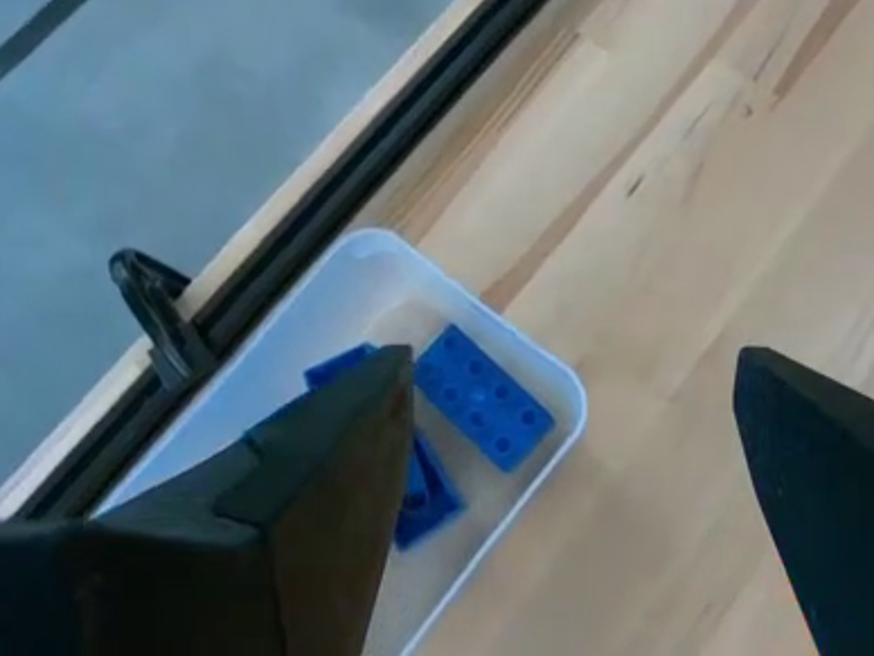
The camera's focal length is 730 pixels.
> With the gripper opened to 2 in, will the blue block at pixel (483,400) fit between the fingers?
yes
